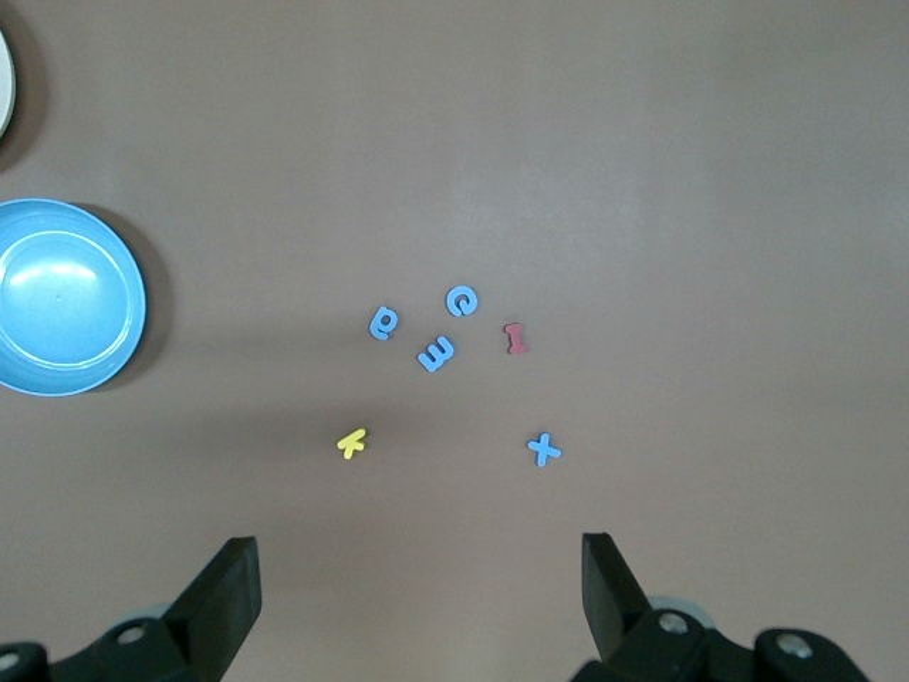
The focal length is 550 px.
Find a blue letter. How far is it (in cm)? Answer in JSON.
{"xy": [433, 358], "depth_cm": 58.4}
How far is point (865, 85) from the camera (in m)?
0.565
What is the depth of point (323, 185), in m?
0.563
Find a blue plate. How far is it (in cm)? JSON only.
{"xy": [71, 280], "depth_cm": 56.0}
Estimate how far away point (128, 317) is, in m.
0.562
